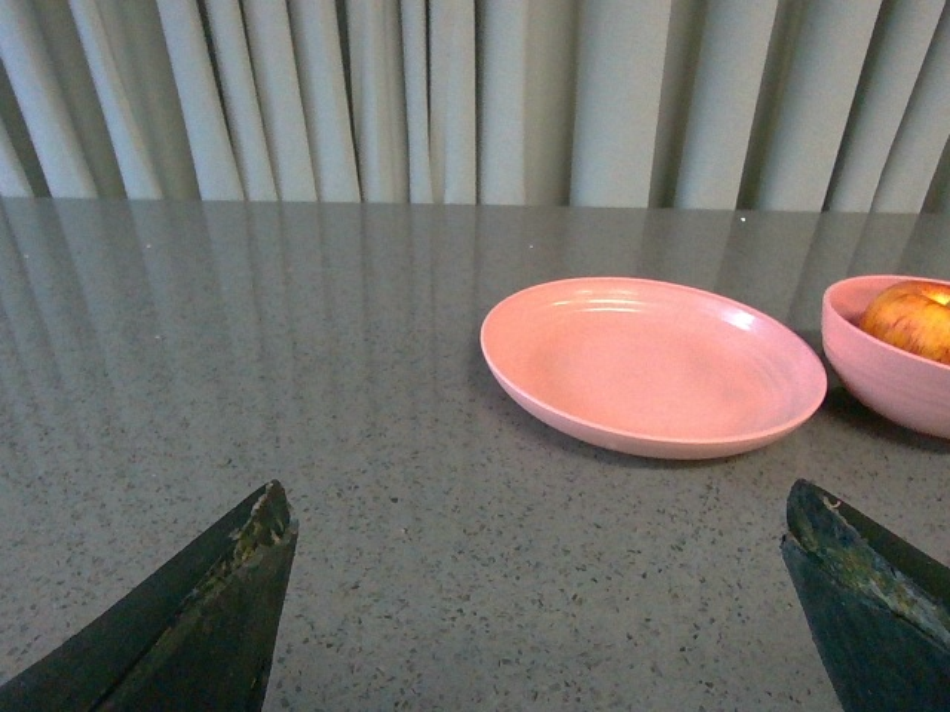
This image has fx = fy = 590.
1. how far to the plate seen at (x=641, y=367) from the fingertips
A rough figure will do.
Around 282 mm to the plate seen at (x=641, y=367).
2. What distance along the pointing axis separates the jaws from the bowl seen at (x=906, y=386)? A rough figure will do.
Around 164 mm to go.
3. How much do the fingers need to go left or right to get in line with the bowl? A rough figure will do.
From here, 202 mm right.
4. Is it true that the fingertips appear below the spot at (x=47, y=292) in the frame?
Yes.
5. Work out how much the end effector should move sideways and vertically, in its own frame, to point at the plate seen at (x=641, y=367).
Go 95 mm right and 115 mm down.
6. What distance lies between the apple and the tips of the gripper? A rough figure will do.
Around 314 mm, I'd say.
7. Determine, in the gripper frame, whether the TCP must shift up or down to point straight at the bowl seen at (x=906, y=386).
Move the gripper down.
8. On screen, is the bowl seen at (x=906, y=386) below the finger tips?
No.
